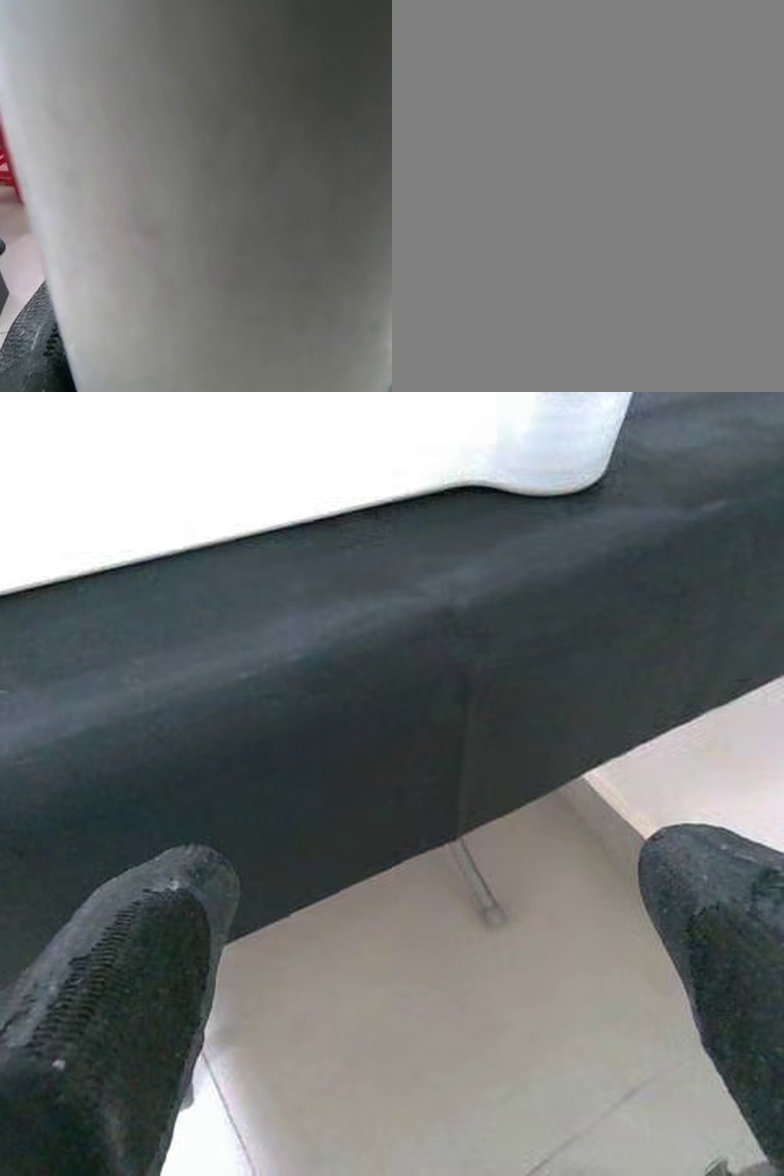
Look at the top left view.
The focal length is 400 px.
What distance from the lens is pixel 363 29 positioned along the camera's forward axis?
0.036 metres

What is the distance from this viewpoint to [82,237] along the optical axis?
4.9 centimetres

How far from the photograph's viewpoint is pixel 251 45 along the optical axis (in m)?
0.036

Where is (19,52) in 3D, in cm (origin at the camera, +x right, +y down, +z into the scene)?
(-1.8, -1.5, 4.0)

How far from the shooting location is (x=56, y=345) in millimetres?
63

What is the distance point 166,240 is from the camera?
0.150 ft

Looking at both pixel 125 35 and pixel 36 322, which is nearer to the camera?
pixel 125 35

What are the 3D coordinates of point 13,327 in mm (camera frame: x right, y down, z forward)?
(-30, 22, 65)

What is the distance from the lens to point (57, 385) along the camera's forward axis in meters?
0.060

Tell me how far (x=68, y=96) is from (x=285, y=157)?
0.074 feet

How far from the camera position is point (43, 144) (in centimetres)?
4.5

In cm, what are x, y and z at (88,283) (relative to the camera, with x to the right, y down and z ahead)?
(-1.4, 1.2, 5.3)

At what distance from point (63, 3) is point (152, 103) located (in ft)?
0.040

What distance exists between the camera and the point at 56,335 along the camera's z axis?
0.213ft

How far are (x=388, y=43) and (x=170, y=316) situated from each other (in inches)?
1.50

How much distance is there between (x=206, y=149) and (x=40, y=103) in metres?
0.019

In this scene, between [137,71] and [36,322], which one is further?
[36,322]

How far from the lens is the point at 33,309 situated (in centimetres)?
6.9

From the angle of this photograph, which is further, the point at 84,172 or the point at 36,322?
the point at 36,322
